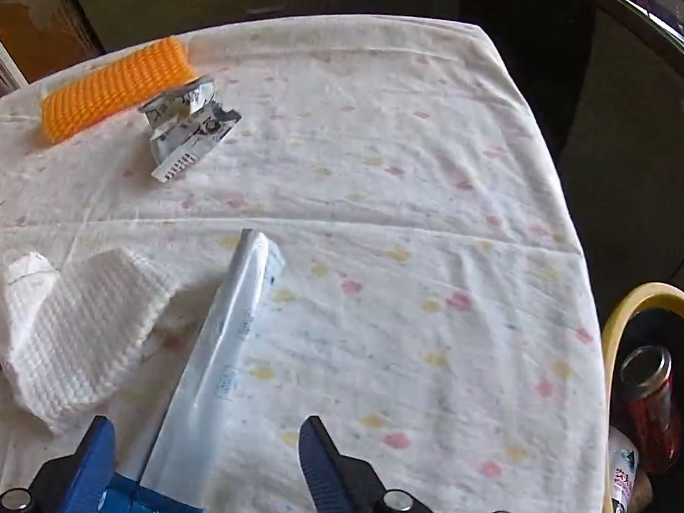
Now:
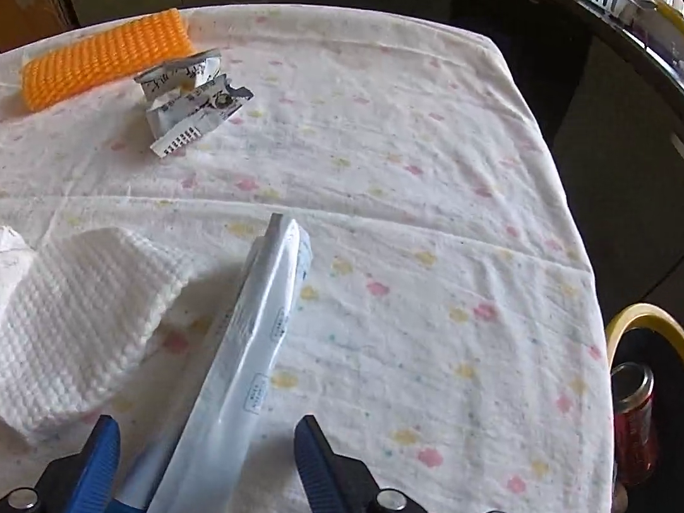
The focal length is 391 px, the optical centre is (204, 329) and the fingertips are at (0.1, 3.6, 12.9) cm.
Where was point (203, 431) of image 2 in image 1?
[182, 417]
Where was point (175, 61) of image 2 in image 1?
[174, 89]
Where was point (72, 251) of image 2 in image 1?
[87, 270]
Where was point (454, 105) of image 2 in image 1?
[441, 101]
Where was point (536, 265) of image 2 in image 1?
[517, 252]
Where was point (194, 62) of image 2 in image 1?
[189, 89]
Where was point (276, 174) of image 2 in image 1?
[264, 189]
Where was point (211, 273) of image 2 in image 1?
[197, 284]
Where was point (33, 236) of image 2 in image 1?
[57, 259]
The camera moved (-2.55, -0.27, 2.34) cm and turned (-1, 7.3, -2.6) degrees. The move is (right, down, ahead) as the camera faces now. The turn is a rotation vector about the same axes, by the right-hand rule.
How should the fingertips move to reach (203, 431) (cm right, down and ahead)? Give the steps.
Same point in image 1: (182, 417)
Lens distortion: small
Corrected for the turn = (182, 417) rotated by (1, -7.3, 2.6) degrees = (128, 409)
Parallax in x = 128 − 203 = -75 px
Pixels from centre = 128 − 204 = -76 px
Depth = (focal length × move right − pixels from centre × move ahead) ÷ parallax = (391 × (-2.55) − (-76) × 2.34) ÷ (-75) = (-997.05 − (-177.84)) ÷ (-75) = -819.21 ÷ (-75) = 10.9 cm
Right of the camera = (x − centre x) × depth ÷ focal length = (203 − 204) × 10.9 ÷ 391 = 0.0 cm
Down from the camera = (y − centre y) × depth ÷ focal length = (431 − 329) × 10.9 ÷ 391 = 2.8 cm
Offset = (right, down, depth) − fingertips = (0.0, 2.8, 10.9) − (0.1, 3.6, 12.9) = (-0.1, -0.8, -2.0) cm
Is that point where the fingertips would close? maybe
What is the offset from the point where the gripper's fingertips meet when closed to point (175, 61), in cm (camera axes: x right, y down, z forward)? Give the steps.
Same point in image 1: (174, 89)
Lens distortion: noticeable, but triangulation still works here
Corrected for the turn = (174, 89) rotated by (1, -7.3, 2.6) degrees = (134, 73)
Parallax in x = 134 − 175 = -41 px
Pixels from centre = 134 − 204 = -70 px
Depth = (focal length × move right − pixels from centre × move ahead) ÷ parallax = (391 × (-2.55) − (-70) × 2.34) ÷ (-41) = (-997.05 − (-163.8)) ÷ (-41) = -833.25 ÷ (-41) = 20.3 cm
Right of the camera ≈ -1.9 cm
Down from the camera ≈ -16.9 cm
Offset = (right, down, depth) − fingertips = (-1.9, -16.9, 20.3) − (0.1, 3.6, 12.9) = (-2.0, -20.5, 7.4) cm
Is that point where the fingertips would close? no
